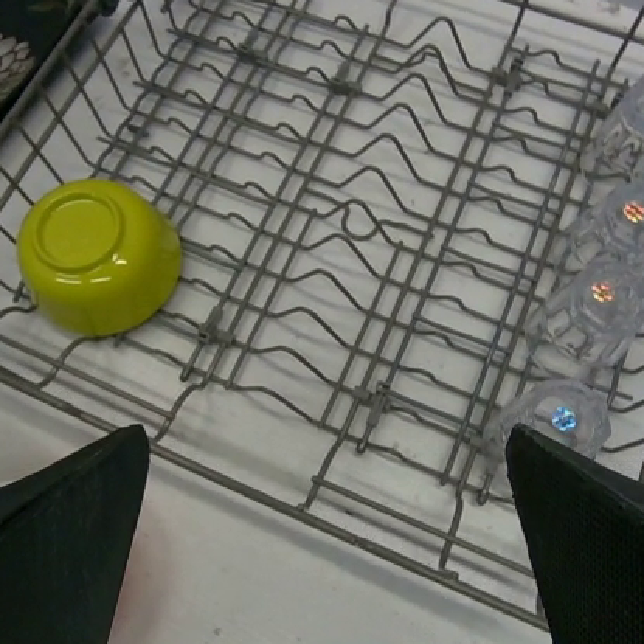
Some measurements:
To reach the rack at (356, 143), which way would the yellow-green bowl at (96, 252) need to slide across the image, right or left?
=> right
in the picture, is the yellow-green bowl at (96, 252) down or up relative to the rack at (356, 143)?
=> down
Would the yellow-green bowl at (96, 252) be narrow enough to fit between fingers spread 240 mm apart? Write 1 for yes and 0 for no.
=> 1
